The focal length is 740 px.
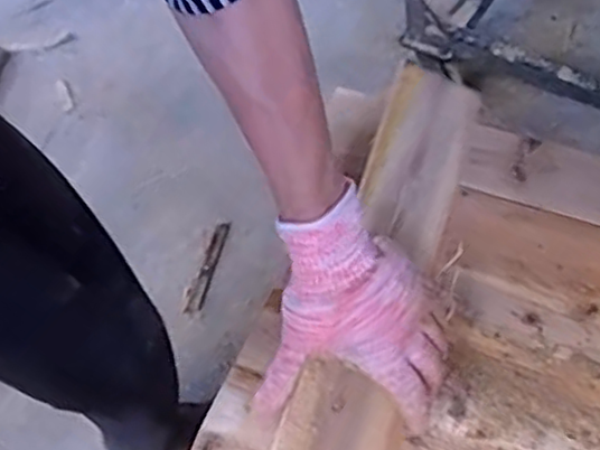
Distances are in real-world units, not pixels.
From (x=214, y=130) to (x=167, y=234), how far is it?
27.3cm

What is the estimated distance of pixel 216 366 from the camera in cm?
127.2

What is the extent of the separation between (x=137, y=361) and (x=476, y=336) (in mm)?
340

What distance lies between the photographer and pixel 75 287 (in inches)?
23.82

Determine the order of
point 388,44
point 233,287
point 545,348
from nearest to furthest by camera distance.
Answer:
point 545,348
point 233,287
point 388,44

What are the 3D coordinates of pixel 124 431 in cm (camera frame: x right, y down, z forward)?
(-22.2, 26.8, 100.5)

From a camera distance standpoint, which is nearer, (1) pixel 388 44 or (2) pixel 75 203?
(2) pixel 75 203

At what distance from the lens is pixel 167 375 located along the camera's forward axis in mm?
867

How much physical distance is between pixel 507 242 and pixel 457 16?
87.9cm

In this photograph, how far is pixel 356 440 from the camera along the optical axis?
19.68 inches

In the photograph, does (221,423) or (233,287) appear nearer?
(221,423)

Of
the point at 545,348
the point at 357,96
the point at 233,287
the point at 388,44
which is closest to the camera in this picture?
the point at 545,348

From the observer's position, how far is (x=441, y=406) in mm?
589

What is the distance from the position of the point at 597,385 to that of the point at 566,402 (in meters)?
0.03

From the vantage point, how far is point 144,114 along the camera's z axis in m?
1.64

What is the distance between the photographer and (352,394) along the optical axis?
518 mm

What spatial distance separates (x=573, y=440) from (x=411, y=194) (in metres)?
0.24

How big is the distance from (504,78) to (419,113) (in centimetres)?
88.8

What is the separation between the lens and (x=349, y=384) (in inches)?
20.53

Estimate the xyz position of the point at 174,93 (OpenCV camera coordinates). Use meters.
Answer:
(-0.260, -0.279, 1.656)

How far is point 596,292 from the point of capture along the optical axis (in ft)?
2.07

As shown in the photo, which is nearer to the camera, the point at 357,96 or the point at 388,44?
the point at 357,96

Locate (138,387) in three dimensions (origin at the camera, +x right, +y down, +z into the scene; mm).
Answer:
(-170, 176, 834)
